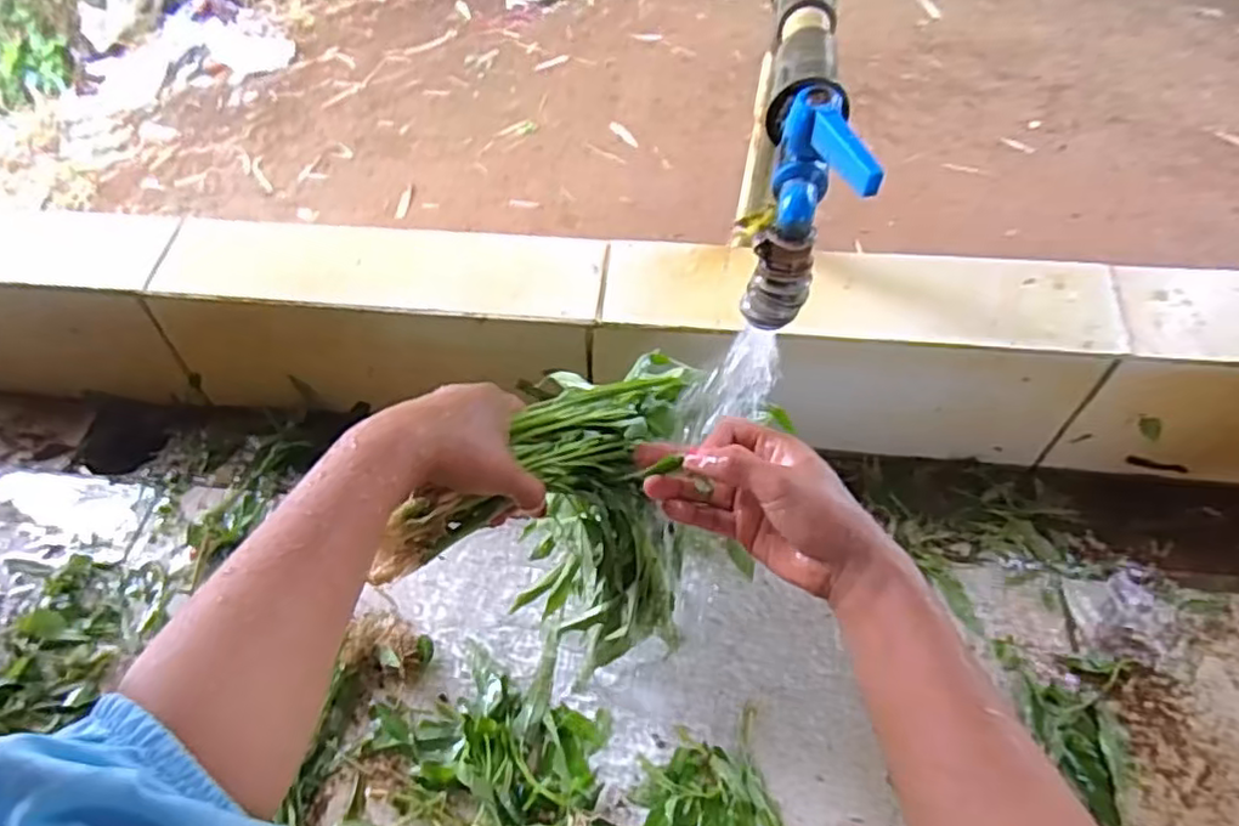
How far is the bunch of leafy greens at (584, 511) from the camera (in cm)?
51.1
